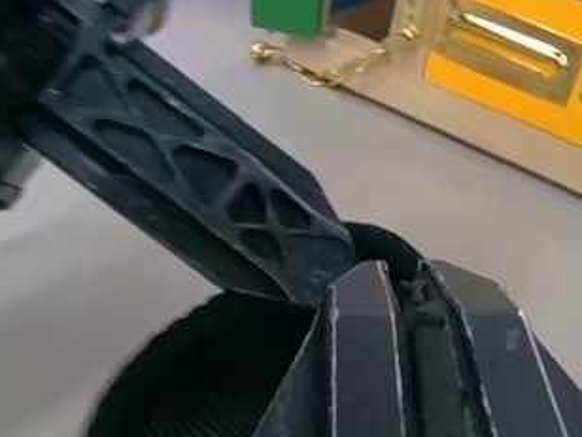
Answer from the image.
In this picture, how far from the camera is pixel (308, 377)? (in inches) 2.8 inches
Determine whether pixel (99, 48) or pixel (575, 244) is closer to the camera. pixel (99, 48)
What distance is pixel (310, 8) from the camera at? (in inches) 16.4 inches
Of pixel (318, 38) and pixel (571, 320), which has the smaller depth? pixel (571, 320)
depth from camera for pixel (350, 403)
(in inches) 2.5 inches
Estimate the real-world distance between pixel (310, 8) and pixel (575, 244). (in inches) 7.6 inches
